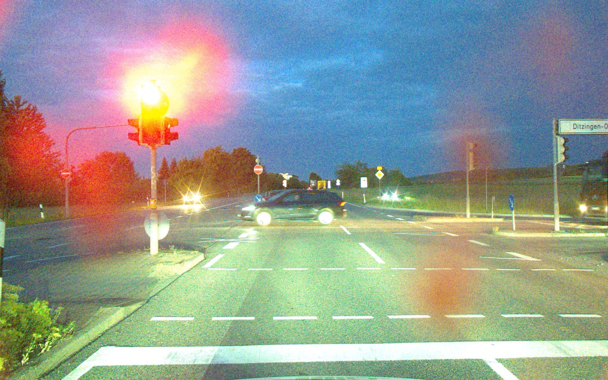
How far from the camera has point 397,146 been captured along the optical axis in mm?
45834

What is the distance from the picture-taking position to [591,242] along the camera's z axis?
1506cm

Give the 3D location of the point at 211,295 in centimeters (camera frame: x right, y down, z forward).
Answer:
(-141, 150, 740)

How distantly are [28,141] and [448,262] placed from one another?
34.7 metres

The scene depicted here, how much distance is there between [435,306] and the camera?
672 centimetres

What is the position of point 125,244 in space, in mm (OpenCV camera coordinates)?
(-5198, 1560, 14492)

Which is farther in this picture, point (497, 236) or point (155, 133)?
point (497, 236)

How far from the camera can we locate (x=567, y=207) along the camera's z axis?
103 ft

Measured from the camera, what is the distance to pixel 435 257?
1160cm

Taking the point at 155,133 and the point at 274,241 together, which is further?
the point at 274,241

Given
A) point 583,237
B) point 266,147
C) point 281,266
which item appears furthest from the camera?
point 266,147

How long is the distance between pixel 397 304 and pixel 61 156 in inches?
1552

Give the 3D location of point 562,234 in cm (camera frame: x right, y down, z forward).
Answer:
(848, 151, 1709)

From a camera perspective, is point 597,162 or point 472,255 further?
point 597,162

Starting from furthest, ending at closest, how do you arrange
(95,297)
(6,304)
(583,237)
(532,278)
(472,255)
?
(583,237) → (472,255) → (532,278) → (95,297) → (6,304)

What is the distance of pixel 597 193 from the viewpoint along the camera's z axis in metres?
23.7

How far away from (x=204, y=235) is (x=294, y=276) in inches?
351

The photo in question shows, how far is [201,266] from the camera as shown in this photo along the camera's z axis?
10.0 m

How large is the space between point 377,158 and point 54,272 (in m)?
38.6

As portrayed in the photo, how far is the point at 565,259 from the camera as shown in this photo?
11669 millimetres

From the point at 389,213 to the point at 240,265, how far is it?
76.6 ft

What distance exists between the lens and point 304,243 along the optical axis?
47.4ft

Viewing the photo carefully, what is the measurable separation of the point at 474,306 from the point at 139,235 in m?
13.5
